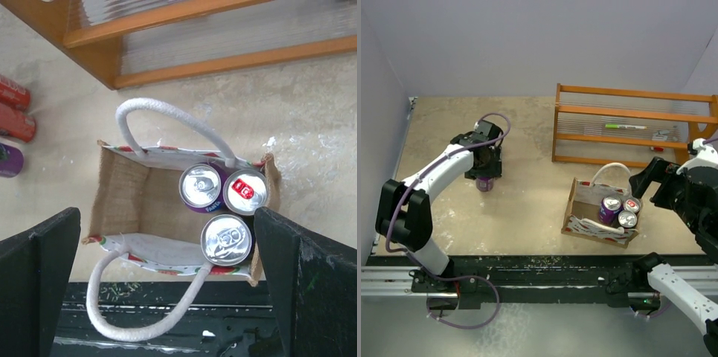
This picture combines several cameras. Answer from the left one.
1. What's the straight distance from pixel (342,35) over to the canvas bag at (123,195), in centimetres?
About 40.4 centimetres
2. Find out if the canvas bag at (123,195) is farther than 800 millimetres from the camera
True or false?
False
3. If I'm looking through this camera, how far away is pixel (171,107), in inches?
About 9.3 inches
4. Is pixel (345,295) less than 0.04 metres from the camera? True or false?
False
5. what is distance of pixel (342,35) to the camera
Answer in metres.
About 0.442 metres
